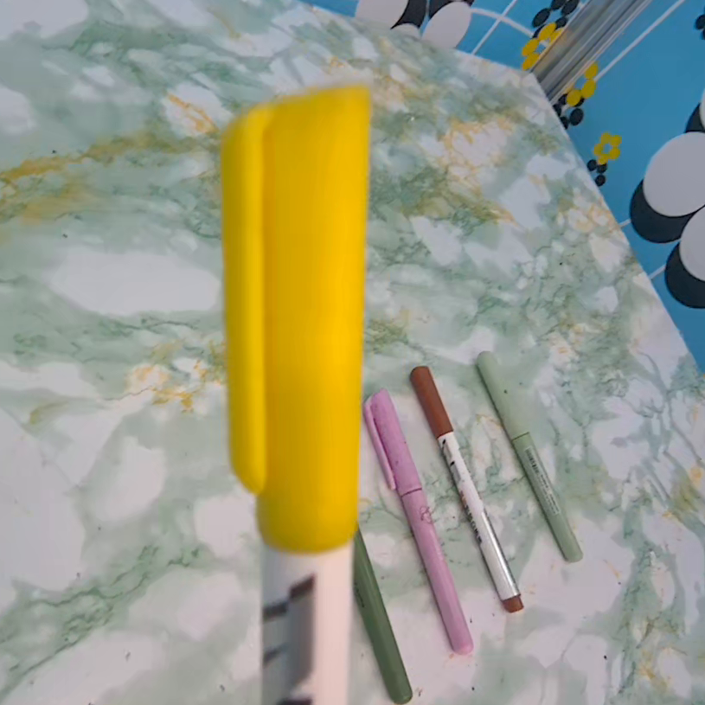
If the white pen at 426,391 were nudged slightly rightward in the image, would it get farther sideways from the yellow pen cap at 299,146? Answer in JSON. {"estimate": "yes"}
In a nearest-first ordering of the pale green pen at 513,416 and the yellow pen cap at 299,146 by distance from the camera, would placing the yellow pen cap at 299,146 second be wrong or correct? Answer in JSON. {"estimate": "wrong"}
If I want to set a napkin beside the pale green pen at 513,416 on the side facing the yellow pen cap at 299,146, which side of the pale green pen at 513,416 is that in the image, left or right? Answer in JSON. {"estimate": "left"}
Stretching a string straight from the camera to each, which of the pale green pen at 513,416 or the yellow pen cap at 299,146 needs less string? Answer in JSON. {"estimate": "the yellow pen cap"}
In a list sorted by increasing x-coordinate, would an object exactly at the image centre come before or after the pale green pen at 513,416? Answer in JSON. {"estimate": "before"}
